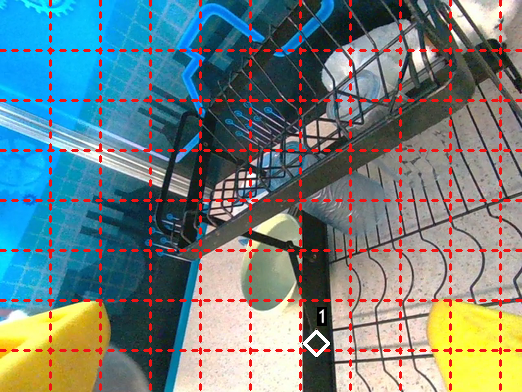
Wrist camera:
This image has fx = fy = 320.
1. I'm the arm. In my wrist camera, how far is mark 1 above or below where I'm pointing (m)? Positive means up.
-0.250
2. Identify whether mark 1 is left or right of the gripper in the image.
right
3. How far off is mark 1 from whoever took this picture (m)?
0.380
